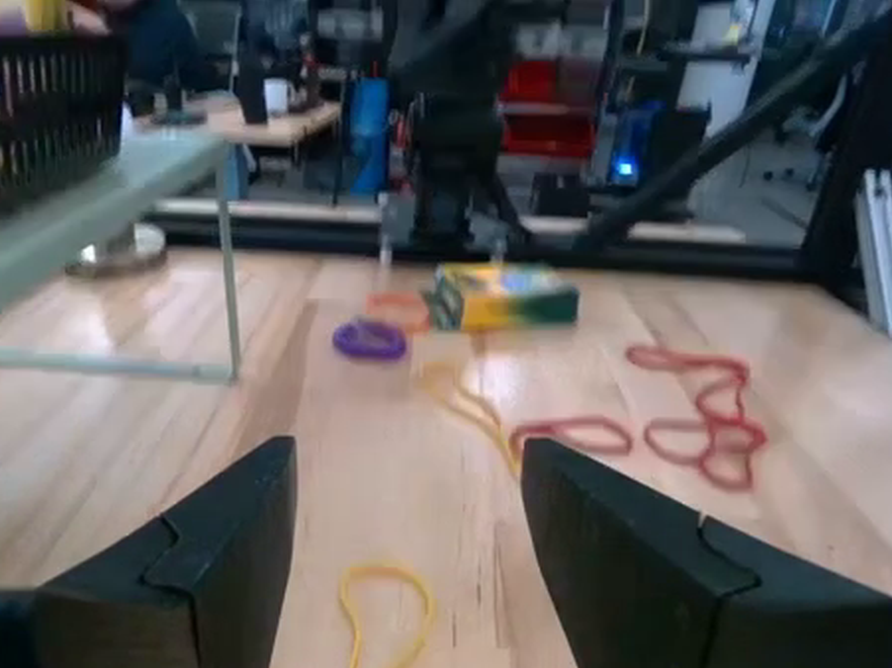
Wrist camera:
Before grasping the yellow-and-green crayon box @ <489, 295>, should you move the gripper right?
Yes
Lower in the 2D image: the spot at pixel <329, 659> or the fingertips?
The spot at pixel <329, 659>
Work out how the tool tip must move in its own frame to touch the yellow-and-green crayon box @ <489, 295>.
91 millimeters to the right, then 66 millimeters down, then 383 millimeters forward
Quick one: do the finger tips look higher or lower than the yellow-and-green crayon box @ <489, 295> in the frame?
Lower
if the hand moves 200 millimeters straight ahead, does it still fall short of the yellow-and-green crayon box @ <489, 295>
Yes
